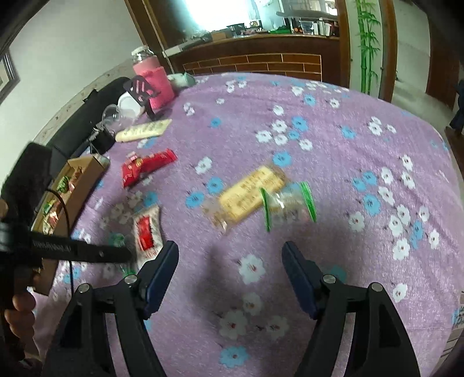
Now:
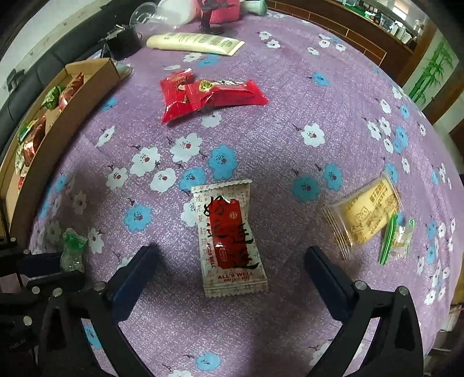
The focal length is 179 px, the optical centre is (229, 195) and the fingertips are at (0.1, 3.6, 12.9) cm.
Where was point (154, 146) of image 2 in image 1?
[121, 202]
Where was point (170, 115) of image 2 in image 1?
[126, 184]
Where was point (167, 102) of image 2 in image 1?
[123, 177]
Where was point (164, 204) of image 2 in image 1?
[125, 228]
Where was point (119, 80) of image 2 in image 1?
[103, 169]
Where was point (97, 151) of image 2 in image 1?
[94, 212]
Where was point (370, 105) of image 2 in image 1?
[264, 117]
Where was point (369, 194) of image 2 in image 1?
[240, 184]
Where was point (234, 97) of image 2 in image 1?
[155, 163]
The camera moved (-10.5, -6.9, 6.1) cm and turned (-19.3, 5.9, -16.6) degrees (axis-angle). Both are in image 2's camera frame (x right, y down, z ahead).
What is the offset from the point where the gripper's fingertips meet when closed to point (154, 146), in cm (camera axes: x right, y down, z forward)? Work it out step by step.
Same point in image 1: (121, 202)
Lens distortion: too large to triangulate
Depth ≈ 13.2 cm
Right of the camera ≈ -6.1 cm
Down from the camera ≈ -4.0 cm
From the fingertips = (right, down, depth) − fingertips = (-6.1, -4.0, 13.2) − (0.1, 3.6, 12.9) = (-6.2, -7.6, 0.3) cm
Between the fingers? no
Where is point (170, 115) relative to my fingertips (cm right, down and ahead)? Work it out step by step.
Same point in image 1: (126, 184)
Lens distortion: too large to triangulate
Depth ≈ 12.8 cm
Right of the camera ≈ -4.8 cm
Down from the camera ≈ -6.4 cm
From the fingertips = (right, down, depth) − fingertips = (-4.8, -6.4, 12.8) − (0.1, 3.6, 12.9) = (-4.9, -10.0, -0.1) cm
Between the fingers? no
